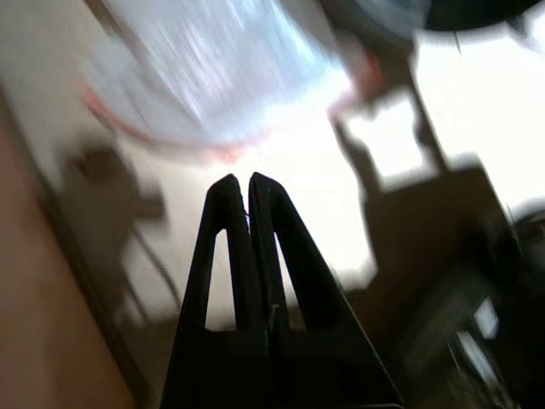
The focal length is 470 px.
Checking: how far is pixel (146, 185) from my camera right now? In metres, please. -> 0.725
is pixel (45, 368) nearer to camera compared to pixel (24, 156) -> yes
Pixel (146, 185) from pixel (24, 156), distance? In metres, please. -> 0.186
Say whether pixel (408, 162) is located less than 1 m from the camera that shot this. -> yes
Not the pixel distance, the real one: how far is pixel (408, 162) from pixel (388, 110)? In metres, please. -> 0.082
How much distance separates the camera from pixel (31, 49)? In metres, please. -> 0.687
